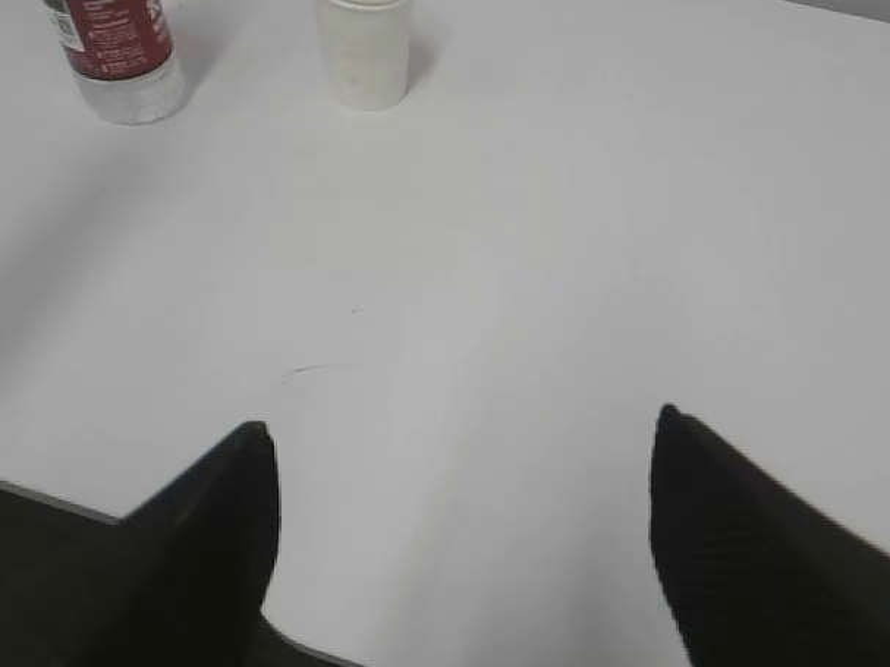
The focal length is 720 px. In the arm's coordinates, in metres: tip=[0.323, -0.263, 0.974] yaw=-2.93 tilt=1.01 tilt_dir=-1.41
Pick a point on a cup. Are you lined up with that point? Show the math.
Cup: pixel (362, 24)
Spot straight below the gripper: (416, 663)
Gap right in the image ≈ -0.043 m
Gap up in the image ≈ 0.362 m
Image right, in the arm's axes = (cos(yaw), sin(yaw)) = (cos(-2.93), sin(-2.93)) = (-0.978, -0.210)
Image up, in the arm's axes = (-sin(yaw), cos(yaw)) = (0.210, -0.978)
Move = gap right × image right + gap up × image up = -0.043 × (-0.978, -0.210) + 0.362 × (0.210, -0.978) = (0.118, -0.345) m
Goal = tip + move = (0.323, -0.263) + (0.118, -0.345) = (0.441, -0.608) m
Distance to move = √(0.118² + (-0.345)²) = 0.365 m
Lined up (within 0.02 m)? 0.365 ≥ 0.02, so no
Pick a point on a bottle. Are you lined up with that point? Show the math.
Bottle: pixel (115, 38)
Spot straight below the gripper: (416, 663)
Gap right in the image ≈ -0.189 m
Gap up in the image ≈ 0.339 m
Image right, in the arm's axes = (cos(yaw), sin(yaw)) = (cos(-2.93), sin(-2.93)) = (-0.978, -0.210)
Image up, in the arm's axes = (-sin(yaw), cos(yaw)) = (0.210, -0.978)
Move = gap right × image right + gap up × image up = -0.189 × (-0.978, -0.210) + 0.339 × (0.210, -0.978) = (0.256, -0.292) m
Goal = tip + move = (0.323, -0.263) + (0.256, -0.292) = (0.579, -0.555) m
Distance to move = √(0.256² + (-0.292)²) = 0.388 m
Lined up (within 0.02 m)? 0.388 ≥ 0.02, so no
